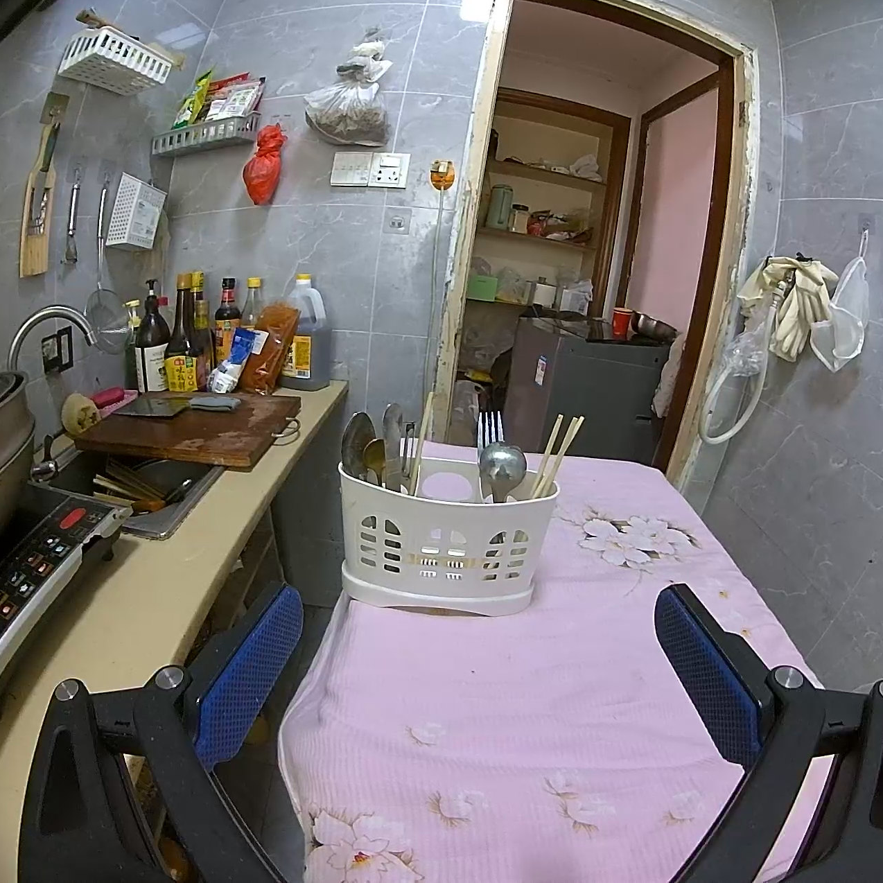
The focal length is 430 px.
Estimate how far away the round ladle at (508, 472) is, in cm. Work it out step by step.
Actual size ~ 4.3 cm
Endpoints: (479, 472), (526, 472)
Apparent size = 526 - 479 = 47 px
Depth = focal length * actual size / apparent size = 430 * 4.3 / 47 = 39.3 cm
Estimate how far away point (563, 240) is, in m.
2.022
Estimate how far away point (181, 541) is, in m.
0.379
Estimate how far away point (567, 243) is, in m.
2.026
